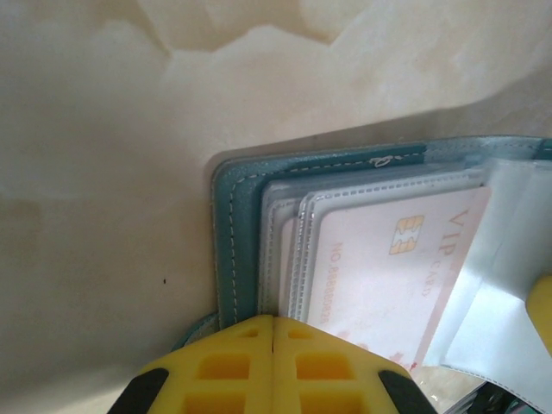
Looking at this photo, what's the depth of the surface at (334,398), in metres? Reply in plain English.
It's 0.059 m away.
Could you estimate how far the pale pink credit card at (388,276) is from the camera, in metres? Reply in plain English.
0.097 m from the camera.
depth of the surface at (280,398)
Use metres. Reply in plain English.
Approximately 0.056 m.
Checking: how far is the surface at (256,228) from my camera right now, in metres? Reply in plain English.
0.078 m.
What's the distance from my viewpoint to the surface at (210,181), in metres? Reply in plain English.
I'd estimate 0.071 m.
